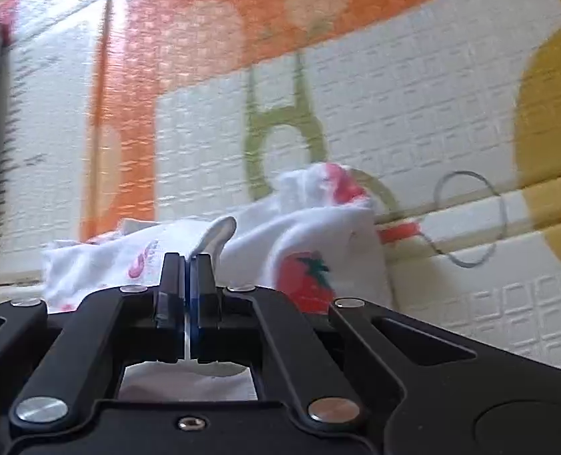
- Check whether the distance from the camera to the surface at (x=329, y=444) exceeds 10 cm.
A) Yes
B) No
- B) No
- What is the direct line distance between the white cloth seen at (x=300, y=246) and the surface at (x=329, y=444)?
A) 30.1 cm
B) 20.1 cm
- B) 20.1 cm
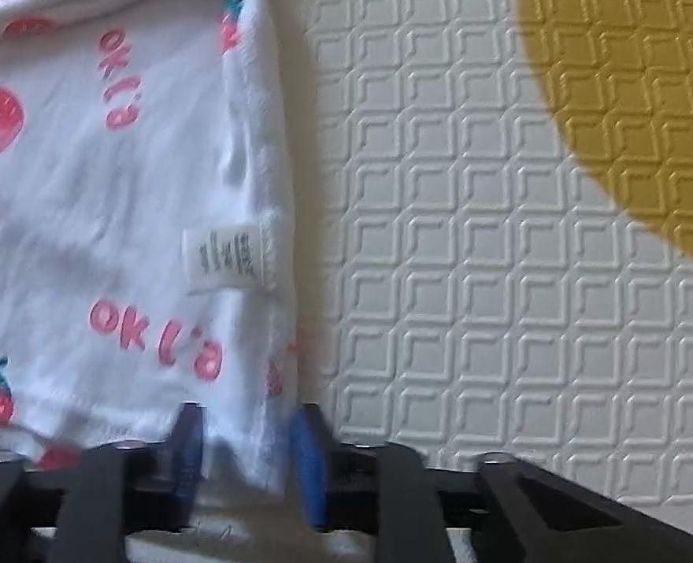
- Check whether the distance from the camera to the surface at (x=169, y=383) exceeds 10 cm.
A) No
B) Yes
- B) Yes
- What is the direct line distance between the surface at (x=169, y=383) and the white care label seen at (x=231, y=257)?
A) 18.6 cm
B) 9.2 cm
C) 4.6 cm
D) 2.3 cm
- C) 4.6 cm
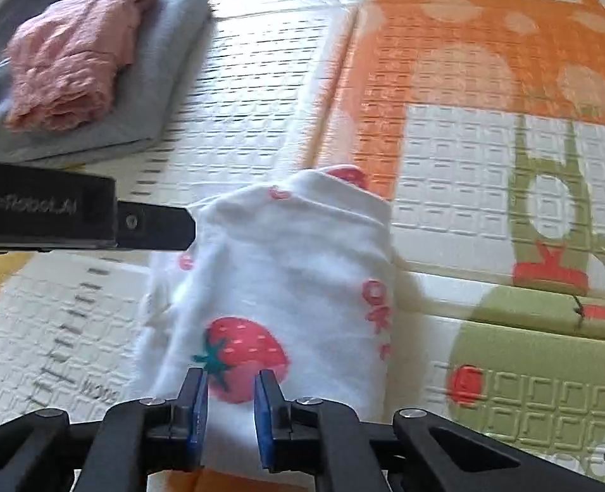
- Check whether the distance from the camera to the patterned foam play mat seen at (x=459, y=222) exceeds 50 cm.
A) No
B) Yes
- A) No
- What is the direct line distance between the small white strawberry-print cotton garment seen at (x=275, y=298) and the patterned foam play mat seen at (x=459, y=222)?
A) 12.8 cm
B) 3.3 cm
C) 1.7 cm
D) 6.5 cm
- A) 12.8 cm
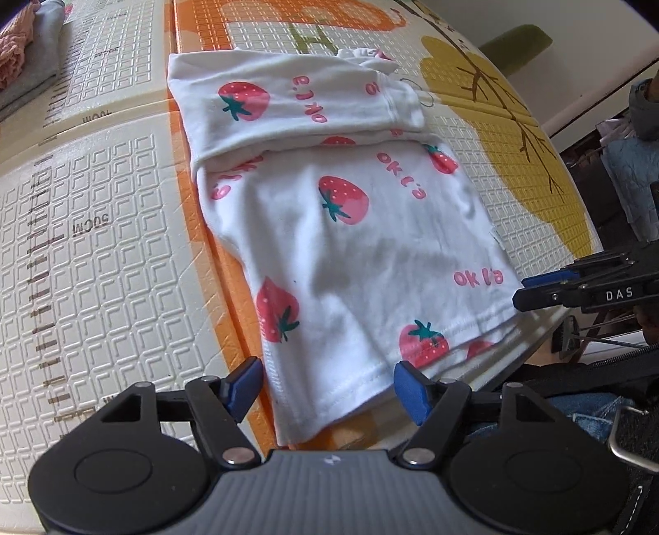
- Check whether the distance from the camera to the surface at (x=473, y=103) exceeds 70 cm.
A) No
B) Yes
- A) No
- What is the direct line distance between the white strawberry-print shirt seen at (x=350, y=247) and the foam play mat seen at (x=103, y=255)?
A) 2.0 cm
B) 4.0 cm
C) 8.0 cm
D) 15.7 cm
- D) 15.7 cm
